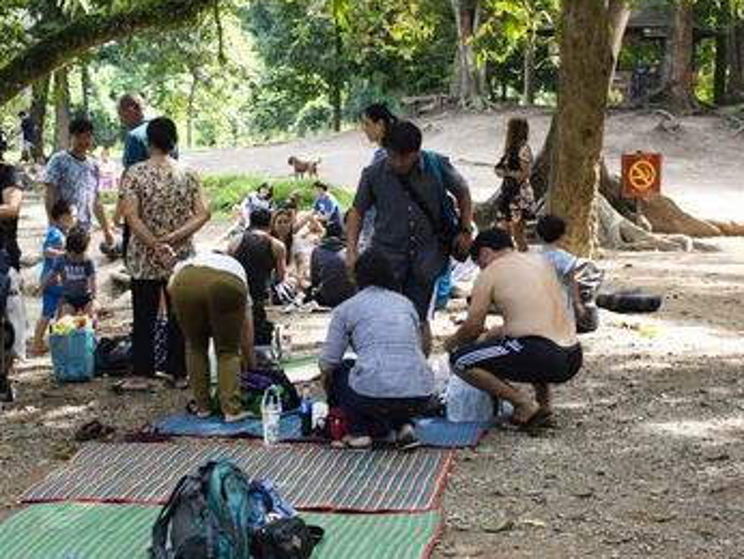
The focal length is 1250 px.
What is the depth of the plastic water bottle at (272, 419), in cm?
702.3
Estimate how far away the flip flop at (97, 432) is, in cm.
735.5
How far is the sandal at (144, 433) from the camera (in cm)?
719.9
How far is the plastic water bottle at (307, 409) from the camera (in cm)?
718.6
